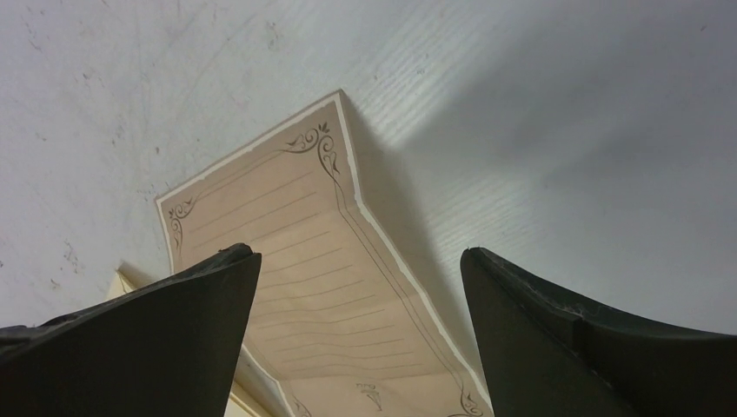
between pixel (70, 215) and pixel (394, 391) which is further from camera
Pixel (70, 215).

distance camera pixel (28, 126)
Roughly 0.319 metres.

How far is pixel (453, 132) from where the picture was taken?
Roughly 0.191 metres.

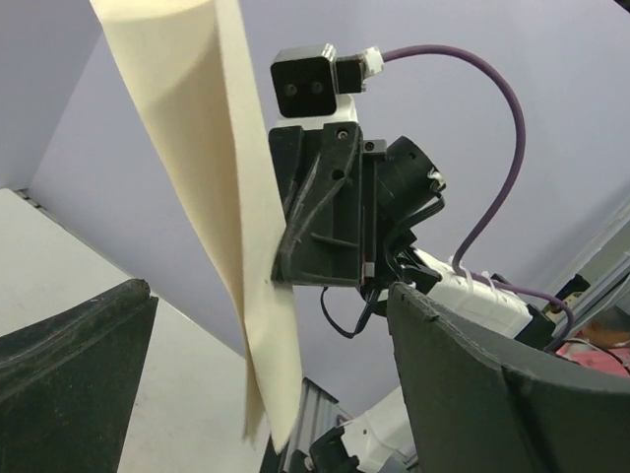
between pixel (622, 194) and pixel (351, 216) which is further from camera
Pixel (622, 194).

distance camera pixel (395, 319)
Roughly 0.141 metres.

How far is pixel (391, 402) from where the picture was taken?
Roughly 0.579 metres.

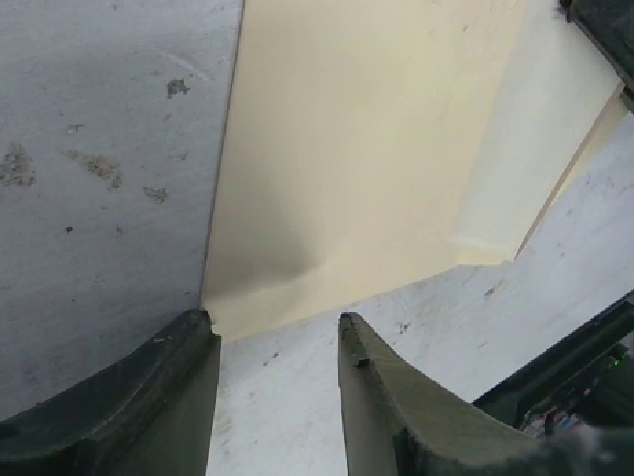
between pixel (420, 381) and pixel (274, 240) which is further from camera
Pixel (274, 240).

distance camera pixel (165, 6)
Roughly 0.101 metres.

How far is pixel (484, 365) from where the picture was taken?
Roughly 0.314 metres.

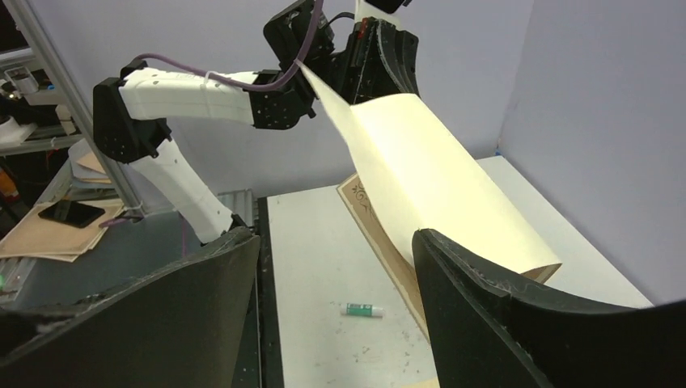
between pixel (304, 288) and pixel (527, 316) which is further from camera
Pixel (304, 288).

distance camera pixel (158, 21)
Roughly 0.677 metres.

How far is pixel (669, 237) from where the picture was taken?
Roughly 0.612 metres.

